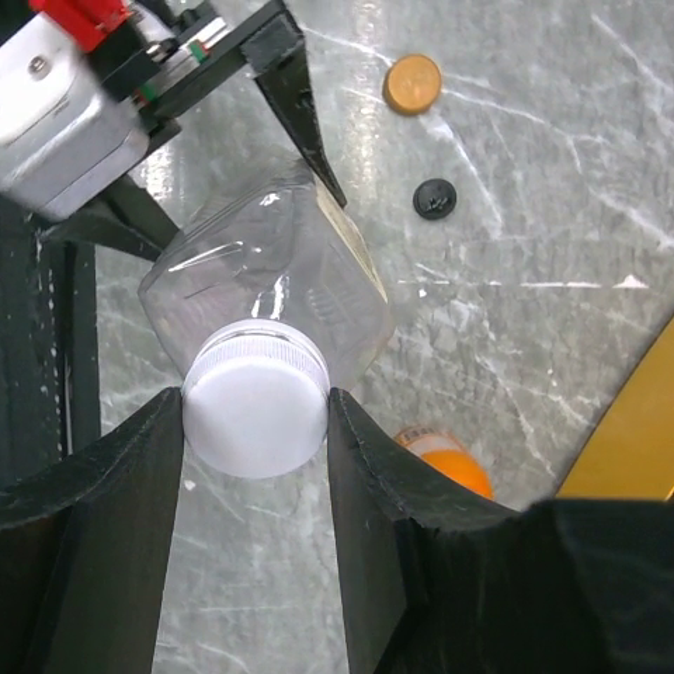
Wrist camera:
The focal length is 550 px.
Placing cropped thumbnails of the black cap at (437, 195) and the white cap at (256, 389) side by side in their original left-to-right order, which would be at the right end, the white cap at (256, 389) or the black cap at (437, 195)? The black cap.
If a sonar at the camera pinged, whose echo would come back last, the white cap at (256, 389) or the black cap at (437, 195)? The black cap.
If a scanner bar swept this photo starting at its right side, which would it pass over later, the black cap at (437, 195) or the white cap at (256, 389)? The white cap.
